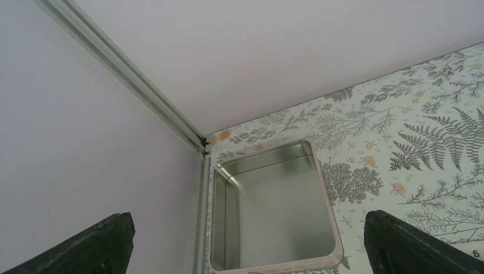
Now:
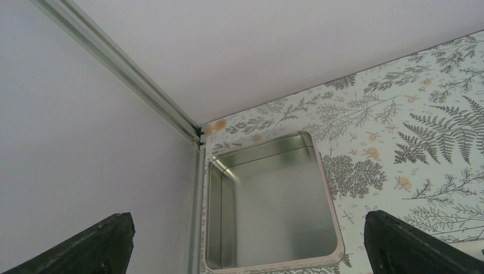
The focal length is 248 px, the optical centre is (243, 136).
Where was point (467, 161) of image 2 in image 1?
[458, 167]
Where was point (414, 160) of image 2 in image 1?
[408, 167]
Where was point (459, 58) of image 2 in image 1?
[449, 72]
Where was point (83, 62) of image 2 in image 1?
[100, 76]
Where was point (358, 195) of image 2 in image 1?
[355, 200]
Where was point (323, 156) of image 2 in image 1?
[323, 163]
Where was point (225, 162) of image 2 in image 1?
[229, 170]
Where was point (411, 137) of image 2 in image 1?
[406, 146]
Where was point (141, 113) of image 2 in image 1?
[151, 123]
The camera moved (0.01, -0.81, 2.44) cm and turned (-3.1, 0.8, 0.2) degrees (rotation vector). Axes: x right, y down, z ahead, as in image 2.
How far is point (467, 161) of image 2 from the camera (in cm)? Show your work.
Match in image 1: (458, 167)
Lens distortion: small
Without the rotation = (458, 167) rotated by (3.1, -0.8, -0.2) degrees = (451, 152)
Disparity in x = 451 - 467 = -16 px
Pixels from centre = 451 - 243 = 208 px
Depth = (focal length * move right - pixels from centre * move ahead) / disparity = (248 * 0.01 - 208 * 2.44) / (-16) = (2.48 - 507.52) / (-16) = -505.04 / (-16) = 31.6 cm
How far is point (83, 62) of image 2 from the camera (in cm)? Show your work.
Match in image 1: (100, 76)
Lens distortion: small
Without the rotation = (100, 76) rotated by (3.1, -0.8, -0.2) degrees = (93, 62)
Disparity in x = 93 - 83 = 10 px
Pixels from centre = 93 - 243 = -150 px
Depth = (focal length * move right - pixels from centre * move ahead) / disparity = (248 * 0.01 - (-150) * 2.44) / 10 = (2.48 - (-366)) / 10 = 368.48 / 10 = 36.8 cm
